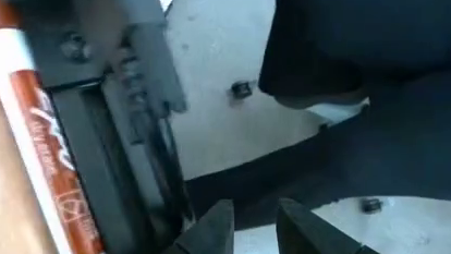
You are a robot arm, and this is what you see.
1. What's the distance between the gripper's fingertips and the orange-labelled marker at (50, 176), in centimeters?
5.6 cm
